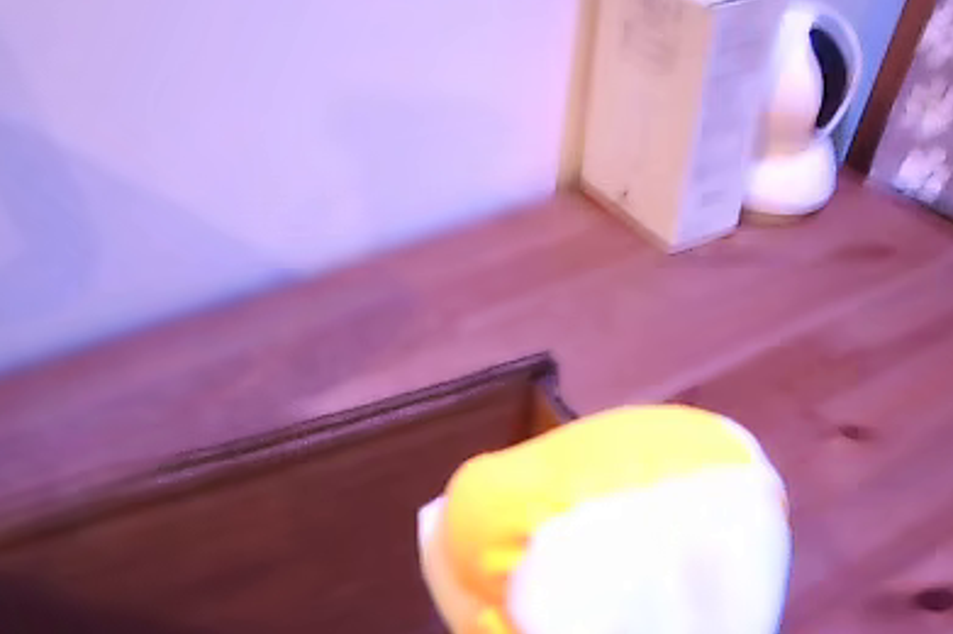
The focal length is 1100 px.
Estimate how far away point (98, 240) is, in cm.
51.9
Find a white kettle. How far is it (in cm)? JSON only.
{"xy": [786, 154], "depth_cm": 66.0}
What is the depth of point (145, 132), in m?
0.50
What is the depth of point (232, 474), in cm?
28.9
